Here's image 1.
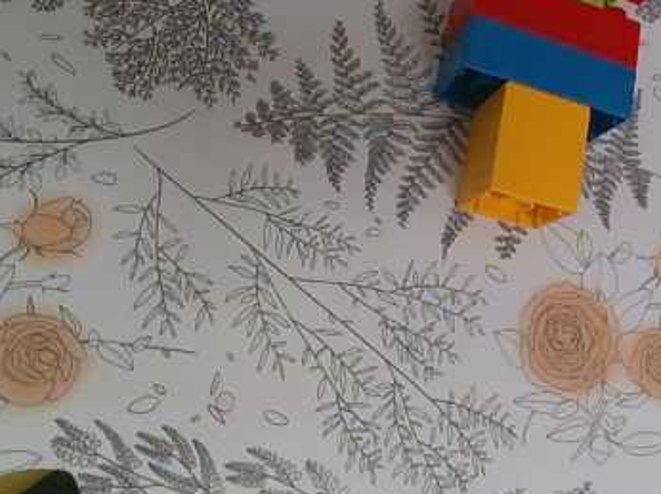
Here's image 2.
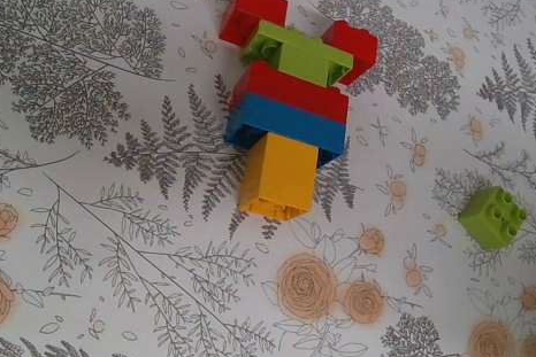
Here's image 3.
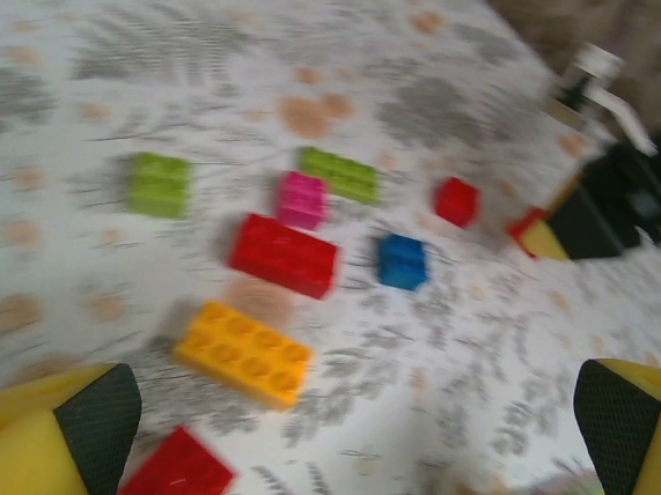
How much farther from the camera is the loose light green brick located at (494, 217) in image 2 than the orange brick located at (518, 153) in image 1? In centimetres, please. 5.6cm
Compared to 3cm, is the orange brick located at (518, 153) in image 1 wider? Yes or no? Yes
